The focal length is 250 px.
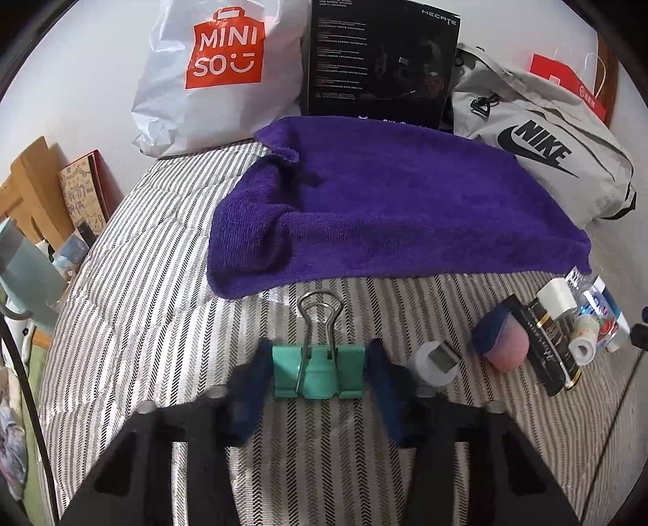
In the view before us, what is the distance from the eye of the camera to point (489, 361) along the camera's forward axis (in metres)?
0.119

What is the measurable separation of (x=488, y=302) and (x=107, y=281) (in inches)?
11.34

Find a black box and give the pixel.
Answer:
(380, 60)

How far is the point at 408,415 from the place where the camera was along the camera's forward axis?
6.8 cm

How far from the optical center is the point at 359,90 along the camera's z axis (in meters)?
0.269

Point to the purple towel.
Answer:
(384,210)

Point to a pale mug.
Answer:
(24,275)

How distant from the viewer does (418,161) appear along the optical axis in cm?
25.5

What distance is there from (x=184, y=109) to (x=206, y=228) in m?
0.176

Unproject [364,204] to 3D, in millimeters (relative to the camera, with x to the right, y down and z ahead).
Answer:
(36, -62, 192)

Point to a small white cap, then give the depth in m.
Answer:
(423, 366), 0.097 m

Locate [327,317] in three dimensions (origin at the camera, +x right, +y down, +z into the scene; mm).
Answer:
(4, 20, 137)

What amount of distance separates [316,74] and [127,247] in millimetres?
307

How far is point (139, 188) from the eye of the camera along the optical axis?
0.758 ft

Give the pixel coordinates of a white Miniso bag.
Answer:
(218,73)

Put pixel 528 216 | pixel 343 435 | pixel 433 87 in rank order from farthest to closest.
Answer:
pixel 433 87 > pixel 528 216 > pixel 343 435

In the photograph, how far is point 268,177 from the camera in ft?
0.492

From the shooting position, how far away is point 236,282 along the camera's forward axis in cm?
13.3

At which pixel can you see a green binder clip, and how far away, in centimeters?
[318,374], 10.6 centimeters

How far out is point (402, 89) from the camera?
26.3 centimetres

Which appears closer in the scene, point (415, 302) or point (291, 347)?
point (291, 347)

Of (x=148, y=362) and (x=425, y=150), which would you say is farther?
(x=425, y=150)

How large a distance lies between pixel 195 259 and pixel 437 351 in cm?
16.1
